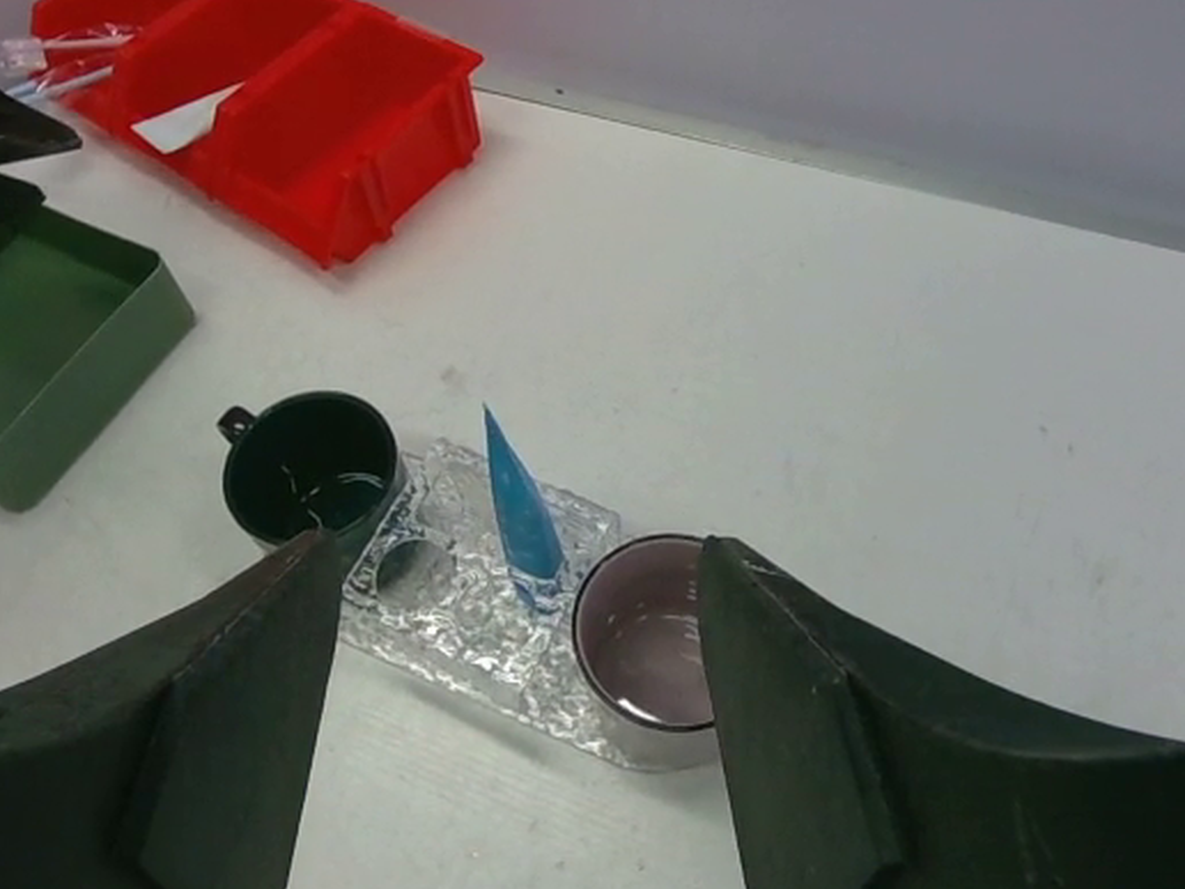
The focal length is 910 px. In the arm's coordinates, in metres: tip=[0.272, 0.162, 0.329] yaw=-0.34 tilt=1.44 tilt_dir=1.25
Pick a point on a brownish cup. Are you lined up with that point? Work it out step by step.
Brownish cup: at (637, 609)
Going straight down, the gripper lands at: (606, 852)
Error right in the image ≈ 0.020 m
Error up in the image ≈ 0.108 m
Image right, in the arm's axes = (cos(yaw), sin(yaw)) = (cos(-0.34), sin(-0.34)) = (0.943, -0.333)
Image up, in the arm's axes = (-sin(yaw), cos(yaw)) = (0.333, 0.943)
Move = error right × image right + error up × image up = 0.020 × (0.943, -0.333) + 0.108 × (0.333, 0.943) = (0.055, 0.095) m
Goal = tip + move = (0.272, 0.162) + (0.055, 0.095) = (0.327, 0.257) m
Distance to move = √(0.055² + 0.095²) = 0.110 m
Lined up (within 0.02 m)? 0.110 ≥ 0.02, so no
